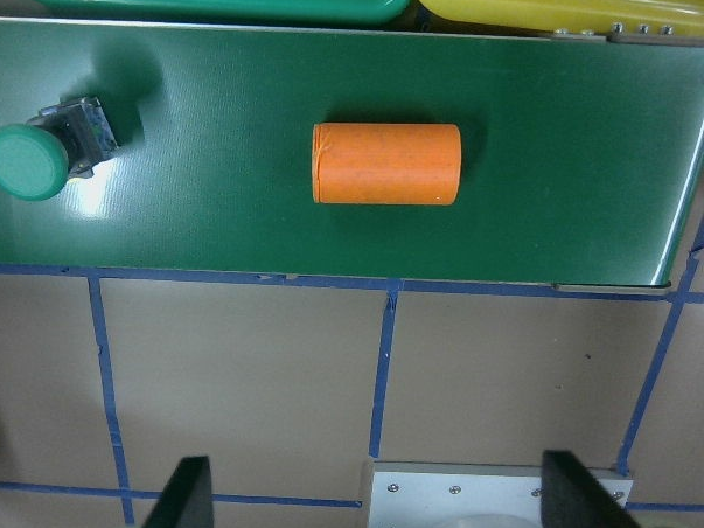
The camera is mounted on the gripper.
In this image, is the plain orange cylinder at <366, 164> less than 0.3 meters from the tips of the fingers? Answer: yes
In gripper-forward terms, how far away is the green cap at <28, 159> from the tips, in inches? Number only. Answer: 4.5
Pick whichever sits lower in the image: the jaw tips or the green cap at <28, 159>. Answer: the jaw tips
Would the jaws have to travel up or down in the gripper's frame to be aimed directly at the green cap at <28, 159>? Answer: up
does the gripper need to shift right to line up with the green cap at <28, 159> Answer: no
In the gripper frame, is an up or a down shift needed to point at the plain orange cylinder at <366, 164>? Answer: up
